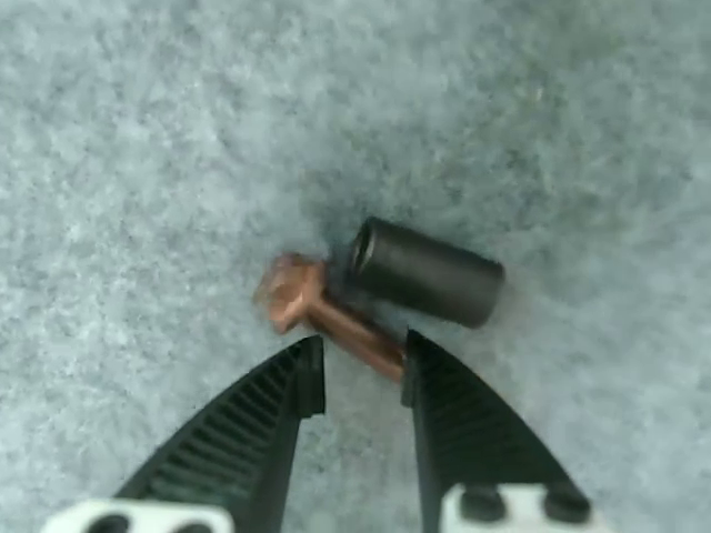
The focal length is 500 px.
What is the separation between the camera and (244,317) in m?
0.13

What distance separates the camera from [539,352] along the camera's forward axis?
0.14 meters

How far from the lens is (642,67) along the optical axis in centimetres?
11.7

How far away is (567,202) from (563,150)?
1.3 centimetres

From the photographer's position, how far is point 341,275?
12.8 centimetres

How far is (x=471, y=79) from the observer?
0.12 meters

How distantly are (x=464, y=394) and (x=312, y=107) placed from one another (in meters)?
0.07

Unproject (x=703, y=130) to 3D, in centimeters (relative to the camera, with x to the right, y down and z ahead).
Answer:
(8.5, -3.3, 12.2)

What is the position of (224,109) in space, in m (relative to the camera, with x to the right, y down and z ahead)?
(-0.029, -0.035, 0.113)

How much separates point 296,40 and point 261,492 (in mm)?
90

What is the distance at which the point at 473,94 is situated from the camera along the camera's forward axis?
0.380 feet

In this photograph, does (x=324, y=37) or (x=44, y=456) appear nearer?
(x=324, y=37)

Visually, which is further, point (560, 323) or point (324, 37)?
point (560, 323)

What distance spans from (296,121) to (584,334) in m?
0.10

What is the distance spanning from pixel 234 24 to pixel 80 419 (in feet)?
0.36

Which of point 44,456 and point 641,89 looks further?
point 44,456

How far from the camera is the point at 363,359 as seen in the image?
123 millimetres

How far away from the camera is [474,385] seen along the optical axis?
0.345 feet

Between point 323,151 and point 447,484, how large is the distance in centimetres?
7.6

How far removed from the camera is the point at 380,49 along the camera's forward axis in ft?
0.36

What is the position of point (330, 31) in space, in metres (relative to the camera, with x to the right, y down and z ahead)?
(-0.005, -0.051, 0.109)
